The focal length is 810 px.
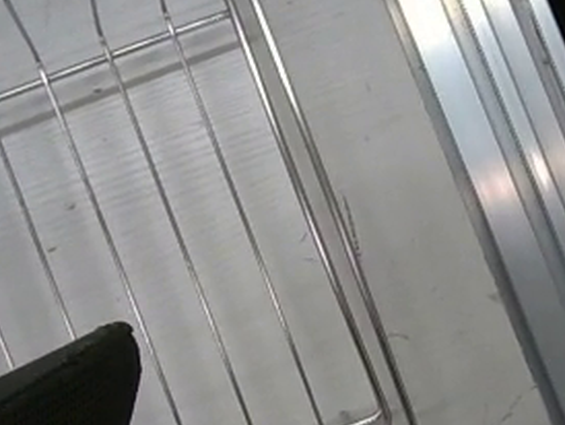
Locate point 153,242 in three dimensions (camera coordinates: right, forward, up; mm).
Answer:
(-59, 395, -15)

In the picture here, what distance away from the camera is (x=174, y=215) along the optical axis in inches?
15.52

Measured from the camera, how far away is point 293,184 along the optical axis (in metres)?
0.39

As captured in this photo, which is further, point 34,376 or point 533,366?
point 533,366

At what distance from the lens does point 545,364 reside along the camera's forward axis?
0.38 metres

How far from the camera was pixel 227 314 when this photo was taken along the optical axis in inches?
15.37

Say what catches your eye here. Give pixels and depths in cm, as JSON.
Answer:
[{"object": "aluminium rail", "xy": [514, 161], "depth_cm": 39.6}]

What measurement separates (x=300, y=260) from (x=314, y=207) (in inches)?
1.04

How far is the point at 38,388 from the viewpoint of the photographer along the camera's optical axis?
0.376ft

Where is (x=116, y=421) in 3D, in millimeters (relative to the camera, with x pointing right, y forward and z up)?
(-28, 143, -36)

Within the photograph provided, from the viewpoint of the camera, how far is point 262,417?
388 millimetres

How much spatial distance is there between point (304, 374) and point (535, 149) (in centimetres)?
16.0

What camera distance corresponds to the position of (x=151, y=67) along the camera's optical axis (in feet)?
1.30

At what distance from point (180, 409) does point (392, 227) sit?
0.13 m

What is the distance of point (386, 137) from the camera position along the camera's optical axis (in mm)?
385

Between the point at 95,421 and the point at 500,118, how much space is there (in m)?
0.31

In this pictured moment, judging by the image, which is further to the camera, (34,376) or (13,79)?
(13,79)
